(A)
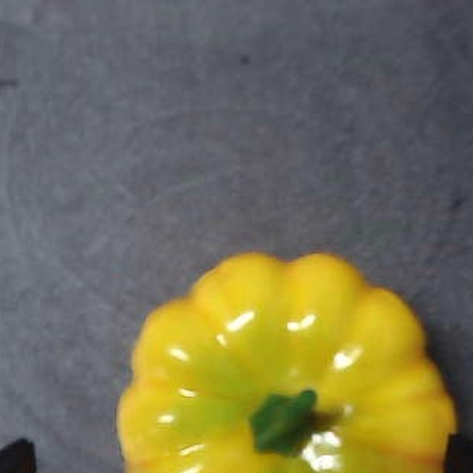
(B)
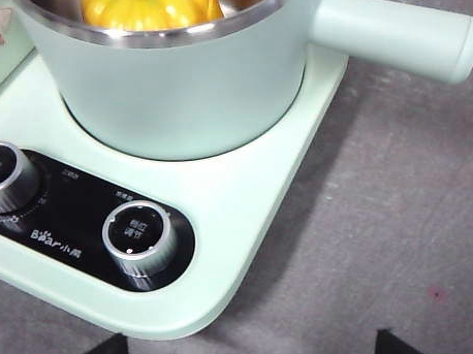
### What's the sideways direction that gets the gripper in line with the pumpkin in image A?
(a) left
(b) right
(b)

